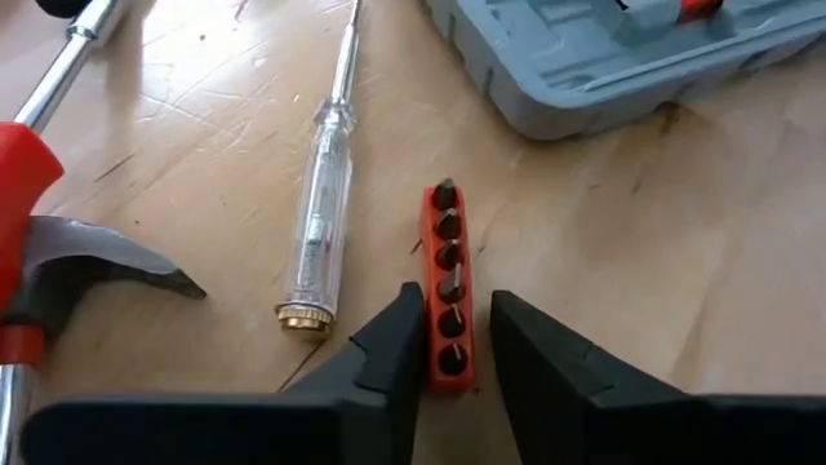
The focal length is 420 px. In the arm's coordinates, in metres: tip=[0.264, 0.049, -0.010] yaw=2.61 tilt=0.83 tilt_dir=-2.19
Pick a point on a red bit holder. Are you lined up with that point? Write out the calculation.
Red bit holder: at (449, 287)
Where the gripper would land, going straight down: (455, 309)
Error right in the image ≈ -0.003 m
Error up in the image ≈ 0.001 m
Image right, in the arm's axes = (cos(yaw), sin(yaw)) = (cos(2.61), sin(2.61)) = (-0.862, 0.507)
Image up, in the arm's axes = (-sin(yaw), cos(yaw)) = (-0.507, -0.862)
Move = error right × image right + error up × image up = -0.003 × (-0.862, 0.507) + 0.001 × (-0.507, -0.862) = (0.002, -0.002) m
Target = tip + move = (0.264, 0.049) + (0.002, -0.002) = (0.266, 0.047) m
Length of the move = √(0.002² + (-0.002)²) = 0.003 m
Lined up (within 0.02 m)? 0.003 < 0.02, so yes
